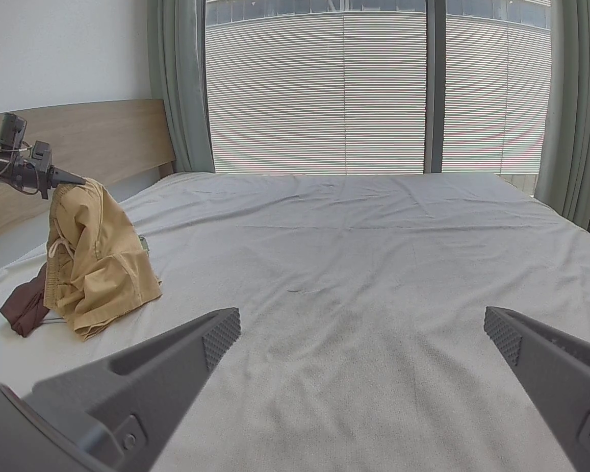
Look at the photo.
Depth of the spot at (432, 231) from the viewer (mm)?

Approximately 732 mm

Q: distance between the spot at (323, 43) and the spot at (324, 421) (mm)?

Approximately 1623 mm

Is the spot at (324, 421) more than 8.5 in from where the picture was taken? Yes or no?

Yes

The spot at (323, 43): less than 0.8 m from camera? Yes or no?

No

